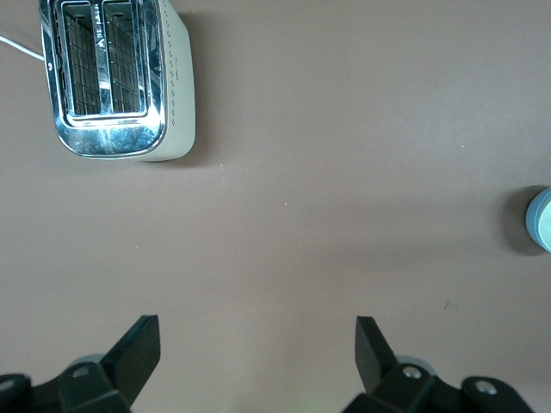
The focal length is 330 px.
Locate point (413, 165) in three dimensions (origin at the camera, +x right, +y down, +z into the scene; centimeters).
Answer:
(25.0, -8.2, 61.5)

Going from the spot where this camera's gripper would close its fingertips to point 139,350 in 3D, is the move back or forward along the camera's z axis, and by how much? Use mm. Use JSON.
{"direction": "back", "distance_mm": 34}

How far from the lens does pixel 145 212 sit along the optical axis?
0.63 meters

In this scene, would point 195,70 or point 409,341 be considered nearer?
point 195,70

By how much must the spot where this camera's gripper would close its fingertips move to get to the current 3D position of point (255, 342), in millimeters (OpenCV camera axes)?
(-35, 199, 494)

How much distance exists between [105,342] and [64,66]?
511 mm

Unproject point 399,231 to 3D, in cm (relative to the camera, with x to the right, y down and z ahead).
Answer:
(22.8, 3.9, 63.0)

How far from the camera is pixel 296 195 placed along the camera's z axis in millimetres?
622

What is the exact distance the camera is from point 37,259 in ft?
2.10

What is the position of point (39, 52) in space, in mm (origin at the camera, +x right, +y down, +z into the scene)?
(-428, -282, 593)

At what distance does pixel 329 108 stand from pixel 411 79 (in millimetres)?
155

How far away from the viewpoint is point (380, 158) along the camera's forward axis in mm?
613

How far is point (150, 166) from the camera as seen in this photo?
0.62 metres

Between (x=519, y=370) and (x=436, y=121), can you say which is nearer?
(x=436, y=121)

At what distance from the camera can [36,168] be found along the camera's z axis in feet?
2.03

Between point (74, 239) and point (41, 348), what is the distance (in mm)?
238

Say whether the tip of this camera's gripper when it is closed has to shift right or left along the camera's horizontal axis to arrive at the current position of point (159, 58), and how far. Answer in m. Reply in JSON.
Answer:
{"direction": "left", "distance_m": 0.143}

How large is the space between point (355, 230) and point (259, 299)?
0.23m

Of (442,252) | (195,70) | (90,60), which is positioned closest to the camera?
(90,60)

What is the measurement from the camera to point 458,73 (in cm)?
59.4

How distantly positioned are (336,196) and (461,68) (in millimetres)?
319

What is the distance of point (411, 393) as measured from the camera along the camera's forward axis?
0.310 ft

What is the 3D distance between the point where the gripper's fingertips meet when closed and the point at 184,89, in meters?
0.46

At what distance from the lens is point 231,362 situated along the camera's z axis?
2.179 ft

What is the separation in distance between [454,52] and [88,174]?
703mm

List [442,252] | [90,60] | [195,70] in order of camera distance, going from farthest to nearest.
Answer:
[442,252]
[195,70]
[90,60]

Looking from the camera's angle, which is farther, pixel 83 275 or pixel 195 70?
pixel 83 275
